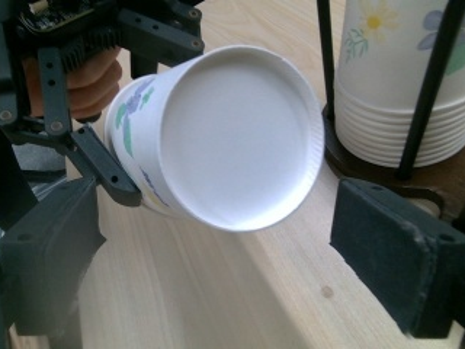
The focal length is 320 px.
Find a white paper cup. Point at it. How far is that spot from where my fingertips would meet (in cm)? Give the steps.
Where the fingertips would meet: at (211, 192), depth: about 11.2 cm
White paper cup: at (214, 131), depth: about 8.9 cm
Ahead = object depth - fingertip depth = 8.9 - 11.2 = -2.3 cm
Right of the fingertips: about -0.1 cm
Down from the fingertips: about -1.8 cm
Distance = sqrt(ahead^2 + right^2 + down^2) = sqrt((-2.3)^2 + (-0.1)^2 + (-1.8)^2) = 2.9 cm
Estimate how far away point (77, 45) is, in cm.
16.3
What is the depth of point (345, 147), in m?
0.207
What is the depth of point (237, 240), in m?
0.209
